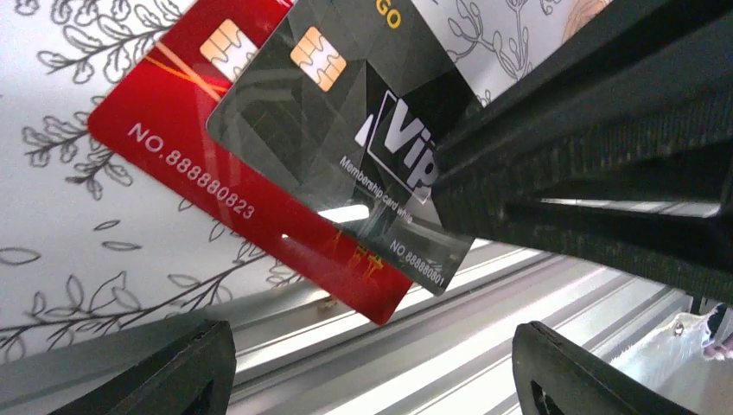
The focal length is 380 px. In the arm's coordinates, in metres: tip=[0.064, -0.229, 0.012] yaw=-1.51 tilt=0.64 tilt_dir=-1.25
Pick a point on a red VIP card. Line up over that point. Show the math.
Red VIP card: at (149, 120)
Where the gripper would land: (351, 321)
Gap right in the picture ≈ -0.042 m
Gap up in the picture ≈ 0.057 m
Picture right, in the arm's axes = (cos(yaw), sin(yaw)) = (cos(-1.51), sin(-1.51)) = (0.061, -0.998)
Picture up, in the arm's axes = (-sin(yaw), cos(yaw)) = (0.998, 0.061)
Move = gap right × picture right + gap up × picture up = -0.042 × (0.061, -0.998) + 0.057 × (0.998, 0.061) = (0.054, 0.045) m
Goal = tip + move = (0.064, -0.229) + (0.054, 0.045) = (0.118, -0.184) m
Distance to move = √(0.054² + 0.045²) = 0.070 m
Lined up to begin with (within 0.02 m)? 0.070 ≥ 0.02, so no
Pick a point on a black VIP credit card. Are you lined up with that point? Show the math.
Black VIP credit card: at (340, 107)
Where the gripper would land: (351, 321)
Gap right in the picture ≈ -0.003 m
Gap up in the picture ≈ 0.058 m
Picture right, in the arm's axes = (cos(yaw), sin(yaw)) = (cos(-1.51), sin(-1.51)) = (0.061, -0.998)
Picture up, in the arm's axes = (-sin(yaw), cos(yaw)) = (0.998, 0.061)
Move = gap right × picture right + gap up × picture up = -0.003 × (0.061, -0.998) + 0.058 × (0.998, 0.061) = (0.058, 0.007) m
Goal = tip + move = (0.064, -0.229) + (0.058, 0.007) = (0.122, -0.222) m
Distance to move = √(0.058² + 0.007²) = 0.058 m
Lined up (within 0.02 m)? 0.058 ≥ 0.02, so no
